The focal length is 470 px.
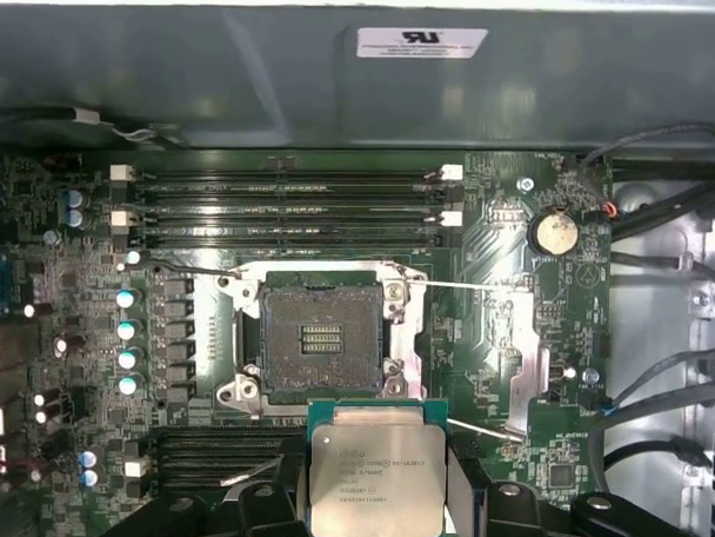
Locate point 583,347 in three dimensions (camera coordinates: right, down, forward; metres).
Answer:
(0.114, 0.040, 0.235)

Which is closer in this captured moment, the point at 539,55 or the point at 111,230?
the point at 539,55

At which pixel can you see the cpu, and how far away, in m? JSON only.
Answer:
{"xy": [375, 479], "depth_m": 0.141}

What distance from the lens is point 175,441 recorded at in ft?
0.741

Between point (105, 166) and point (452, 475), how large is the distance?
20.4cm

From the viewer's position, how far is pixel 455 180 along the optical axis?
0.704 ft

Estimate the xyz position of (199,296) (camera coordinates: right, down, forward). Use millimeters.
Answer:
(-77, 14, 226)

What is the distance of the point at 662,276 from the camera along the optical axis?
0.250 metres

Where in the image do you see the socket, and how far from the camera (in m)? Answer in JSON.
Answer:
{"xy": [325, 337], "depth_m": 0.226}

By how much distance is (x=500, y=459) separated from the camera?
236 millimetres

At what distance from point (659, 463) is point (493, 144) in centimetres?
19.8

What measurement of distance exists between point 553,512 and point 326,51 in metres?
0.124

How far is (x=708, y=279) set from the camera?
246 millimetres

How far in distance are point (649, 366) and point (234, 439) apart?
0.730ft

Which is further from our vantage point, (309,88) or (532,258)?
(532,258)

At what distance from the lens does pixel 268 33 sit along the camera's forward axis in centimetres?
10.8

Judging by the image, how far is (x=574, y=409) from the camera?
236mm

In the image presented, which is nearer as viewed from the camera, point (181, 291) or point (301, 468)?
point (301, 468)

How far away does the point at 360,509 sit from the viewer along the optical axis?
14.1 cm
